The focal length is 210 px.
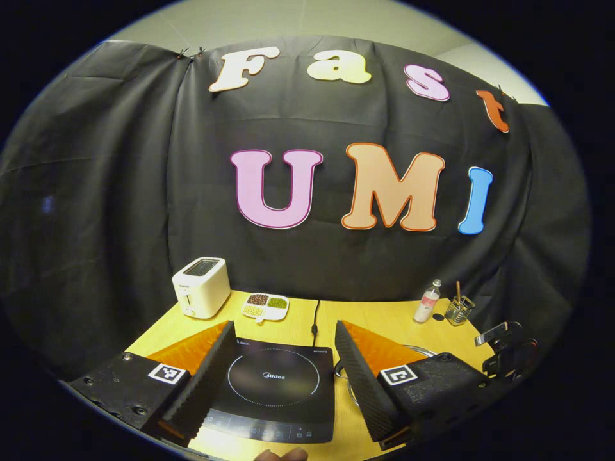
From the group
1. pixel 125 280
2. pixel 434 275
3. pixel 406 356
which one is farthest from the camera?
pixel 434 275

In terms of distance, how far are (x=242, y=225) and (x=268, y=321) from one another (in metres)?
0.37

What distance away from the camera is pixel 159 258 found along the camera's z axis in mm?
619

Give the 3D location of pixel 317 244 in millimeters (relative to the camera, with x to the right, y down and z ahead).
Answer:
(33, 53, 663)

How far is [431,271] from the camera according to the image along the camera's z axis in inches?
26.93

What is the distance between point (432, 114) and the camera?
49.3 centimetres

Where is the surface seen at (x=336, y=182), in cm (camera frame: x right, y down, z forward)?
(8.7, -16.5, 59.7)

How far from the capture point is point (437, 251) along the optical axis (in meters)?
0.66

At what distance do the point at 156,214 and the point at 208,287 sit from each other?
37.7 centimetres

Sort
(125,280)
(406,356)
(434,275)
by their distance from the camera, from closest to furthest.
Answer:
(406,356), (125,280), (434,275)

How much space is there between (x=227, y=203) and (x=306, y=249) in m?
0.32

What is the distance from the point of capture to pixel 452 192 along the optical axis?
57.3 centimetres

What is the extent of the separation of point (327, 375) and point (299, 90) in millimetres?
876

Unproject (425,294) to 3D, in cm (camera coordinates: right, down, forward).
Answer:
(40.2, 23.8, 57.4)

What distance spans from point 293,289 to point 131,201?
698mm

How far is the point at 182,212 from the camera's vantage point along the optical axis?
643 millimetres

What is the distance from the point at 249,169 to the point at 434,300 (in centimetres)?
76.8

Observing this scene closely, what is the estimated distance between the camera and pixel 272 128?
557 mm

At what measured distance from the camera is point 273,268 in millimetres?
701

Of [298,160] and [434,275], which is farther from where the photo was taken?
[434,275]

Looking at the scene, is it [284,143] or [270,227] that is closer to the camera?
[284,143]

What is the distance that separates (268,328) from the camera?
538mm

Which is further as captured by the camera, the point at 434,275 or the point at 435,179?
the point at 434,275
